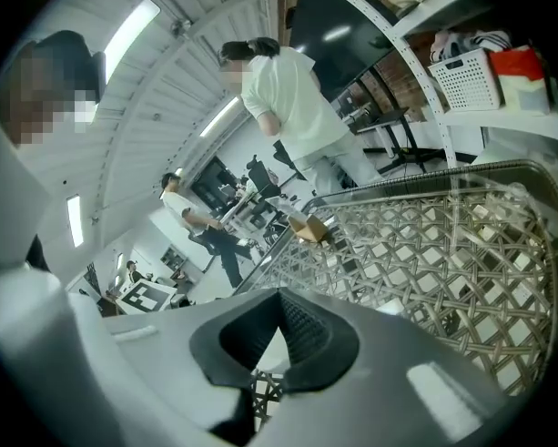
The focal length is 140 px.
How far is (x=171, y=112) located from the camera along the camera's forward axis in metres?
1.66

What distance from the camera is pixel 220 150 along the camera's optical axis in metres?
4.08

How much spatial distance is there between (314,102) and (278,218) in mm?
1981

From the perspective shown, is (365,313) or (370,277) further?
(370,277)

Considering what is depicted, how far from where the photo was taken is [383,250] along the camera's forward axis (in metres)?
0.19

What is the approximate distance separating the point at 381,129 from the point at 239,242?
2102 mm

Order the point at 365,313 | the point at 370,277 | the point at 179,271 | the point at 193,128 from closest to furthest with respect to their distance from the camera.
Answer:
the point at 365,313, the point at 370,277, the point at 193,128, the point at 179,271

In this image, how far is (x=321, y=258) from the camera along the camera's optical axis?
28.3 centimetres

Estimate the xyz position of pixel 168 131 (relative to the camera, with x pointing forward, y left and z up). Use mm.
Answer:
(2020, 2230, 1842)

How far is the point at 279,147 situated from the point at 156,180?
11.593 ft

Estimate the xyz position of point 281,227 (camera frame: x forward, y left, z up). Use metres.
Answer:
(1.343, -0.027, -0.036)

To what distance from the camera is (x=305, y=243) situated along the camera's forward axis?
35.8 centimetres

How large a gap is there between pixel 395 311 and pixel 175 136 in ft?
12.61

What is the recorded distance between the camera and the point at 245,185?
3.35 m

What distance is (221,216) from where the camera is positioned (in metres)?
2.54

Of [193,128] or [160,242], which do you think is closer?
[193,128]

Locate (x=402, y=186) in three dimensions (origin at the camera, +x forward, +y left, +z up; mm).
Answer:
(228, -263, 78)

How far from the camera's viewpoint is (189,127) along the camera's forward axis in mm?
2470

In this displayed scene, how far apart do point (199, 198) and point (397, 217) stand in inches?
206.65

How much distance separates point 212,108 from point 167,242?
3.68 metres

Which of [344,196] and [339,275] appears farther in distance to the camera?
[344,196]

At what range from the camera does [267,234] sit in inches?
53.49

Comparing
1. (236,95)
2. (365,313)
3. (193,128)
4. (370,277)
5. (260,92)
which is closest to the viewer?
(365,313)
